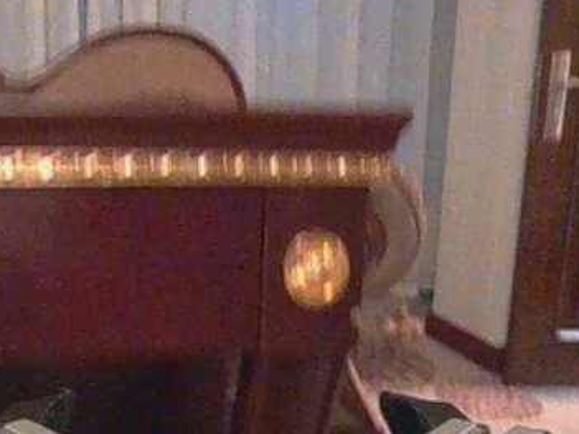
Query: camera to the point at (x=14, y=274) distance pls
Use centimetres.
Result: 42.2 cm
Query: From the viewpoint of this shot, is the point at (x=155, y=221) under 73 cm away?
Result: yes
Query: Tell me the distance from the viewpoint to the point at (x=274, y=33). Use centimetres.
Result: 268.4 cm
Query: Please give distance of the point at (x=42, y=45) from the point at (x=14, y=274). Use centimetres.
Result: 225.1 cm
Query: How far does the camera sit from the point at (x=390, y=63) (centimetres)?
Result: 282.8 cm
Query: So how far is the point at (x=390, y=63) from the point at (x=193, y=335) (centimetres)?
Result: 251.5 cm
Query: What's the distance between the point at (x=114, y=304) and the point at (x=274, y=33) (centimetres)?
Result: 237.8 cm
